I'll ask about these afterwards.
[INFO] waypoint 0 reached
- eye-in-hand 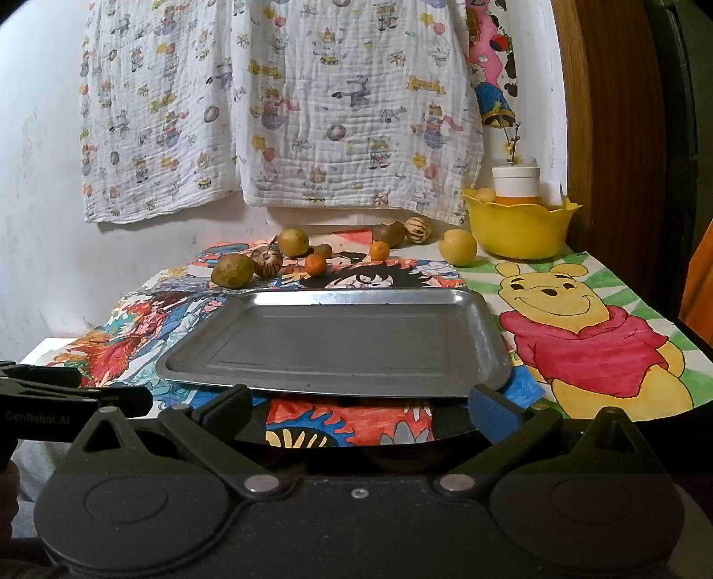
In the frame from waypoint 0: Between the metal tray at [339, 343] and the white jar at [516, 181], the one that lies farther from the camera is the white jar.
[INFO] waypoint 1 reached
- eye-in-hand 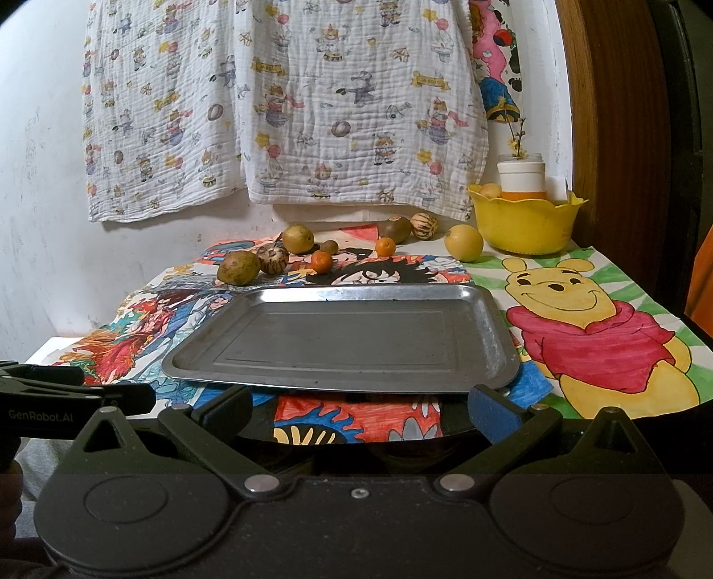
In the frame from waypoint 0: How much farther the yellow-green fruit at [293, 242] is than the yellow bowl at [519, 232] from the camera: 0.118 metres.
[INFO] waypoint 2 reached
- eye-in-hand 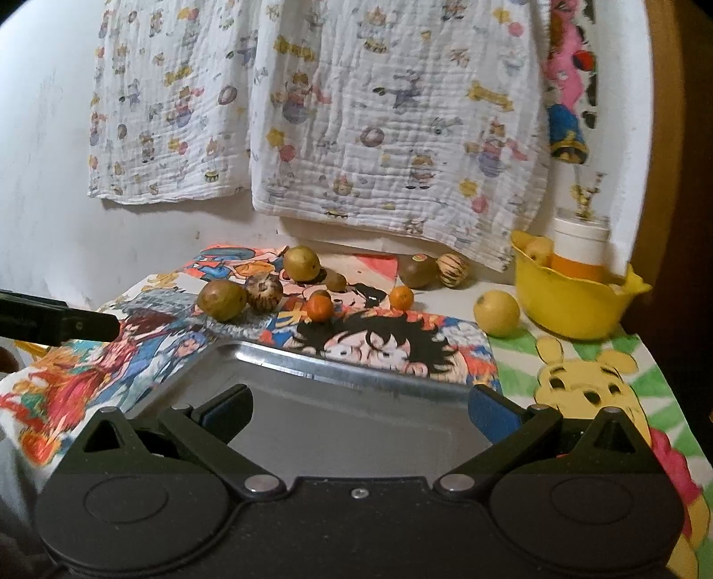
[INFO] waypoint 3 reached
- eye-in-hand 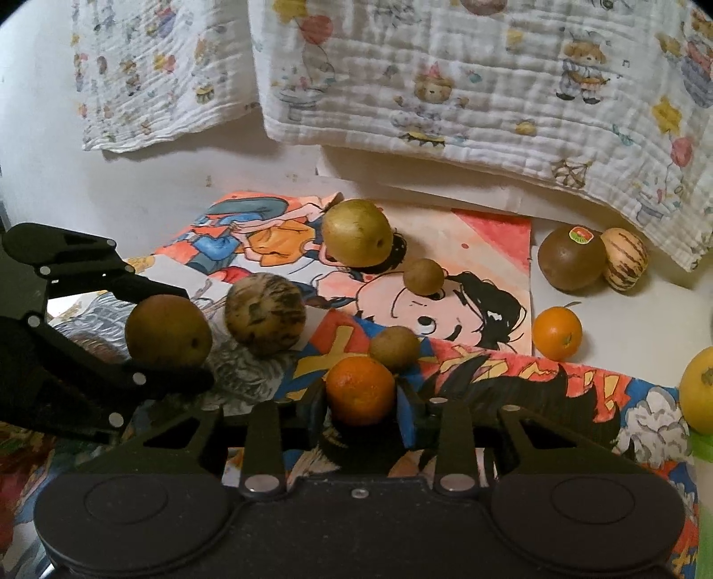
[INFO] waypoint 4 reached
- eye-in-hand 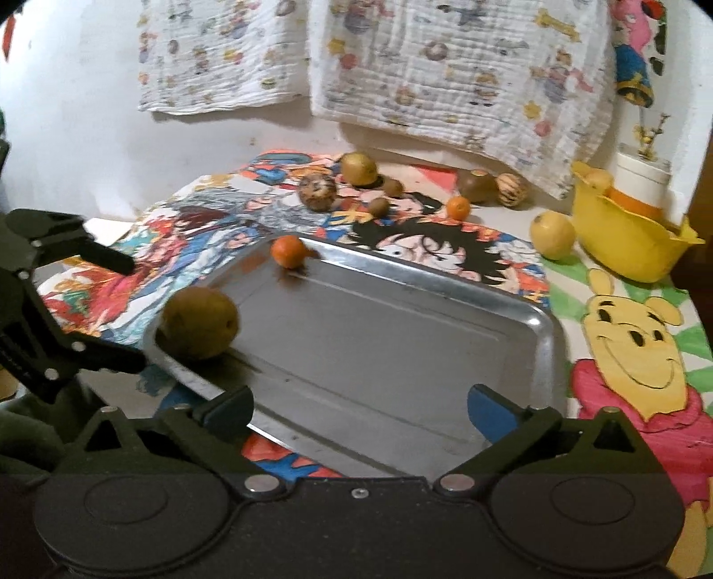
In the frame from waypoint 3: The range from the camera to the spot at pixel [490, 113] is 0.213 metres.
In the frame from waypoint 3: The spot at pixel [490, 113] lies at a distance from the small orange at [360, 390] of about 0.226 metres.
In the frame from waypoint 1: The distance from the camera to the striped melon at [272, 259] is 0.490 metres.
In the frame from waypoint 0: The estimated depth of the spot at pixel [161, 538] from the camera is 0.035 metres.
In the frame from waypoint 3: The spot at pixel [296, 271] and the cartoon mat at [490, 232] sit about 0.181 metres from each other.
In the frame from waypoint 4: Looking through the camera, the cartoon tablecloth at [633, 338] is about 0.260 metres away.
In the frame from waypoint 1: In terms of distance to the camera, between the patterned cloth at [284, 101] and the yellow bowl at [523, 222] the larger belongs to the patterned cloth.
